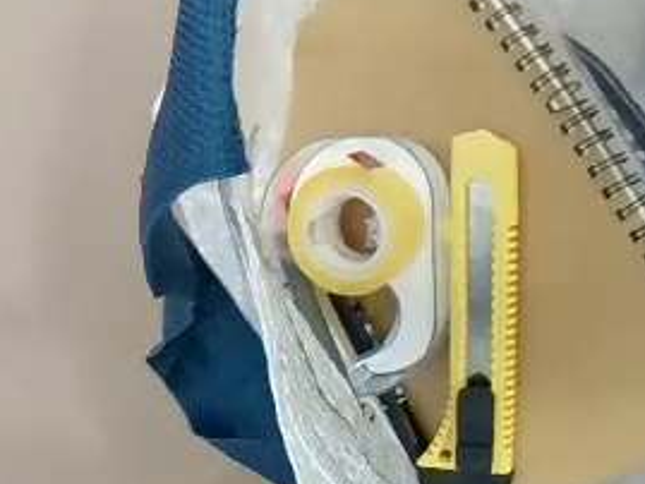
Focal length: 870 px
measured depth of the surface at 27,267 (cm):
35.6
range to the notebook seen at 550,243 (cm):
27.6
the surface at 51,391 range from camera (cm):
35.2
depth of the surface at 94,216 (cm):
36.4
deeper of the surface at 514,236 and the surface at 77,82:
surface at 77,82
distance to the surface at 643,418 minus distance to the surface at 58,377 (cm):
-8.3
